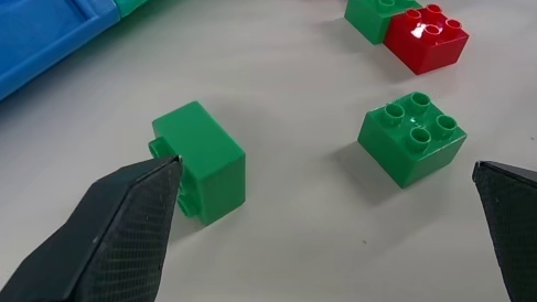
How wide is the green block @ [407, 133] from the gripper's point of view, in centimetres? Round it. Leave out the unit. 4
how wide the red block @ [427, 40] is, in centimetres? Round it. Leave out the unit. 4
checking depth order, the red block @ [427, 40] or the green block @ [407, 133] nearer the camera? green block
